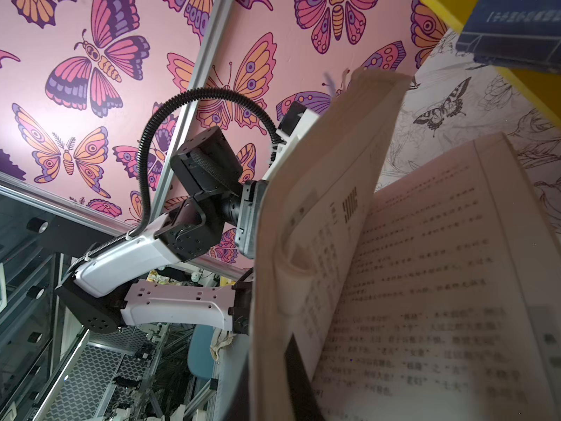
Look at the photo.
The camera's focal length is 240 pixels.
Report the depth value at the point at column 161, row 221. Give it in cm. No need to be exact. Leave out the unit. 33
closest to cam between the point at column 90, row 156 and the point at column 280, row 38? point at column 280, row 38
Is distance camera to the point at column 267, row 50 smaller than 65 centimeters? yep
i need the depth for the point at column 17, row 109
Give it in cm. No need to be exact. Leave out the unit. 55
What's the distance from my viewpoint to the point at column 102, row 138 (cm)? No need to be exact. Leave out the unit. 59
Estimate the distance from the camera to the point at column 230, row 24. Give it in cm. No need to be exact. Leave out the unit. 47
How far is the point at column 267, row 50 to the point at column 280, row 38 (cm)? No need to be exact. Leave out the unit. 3
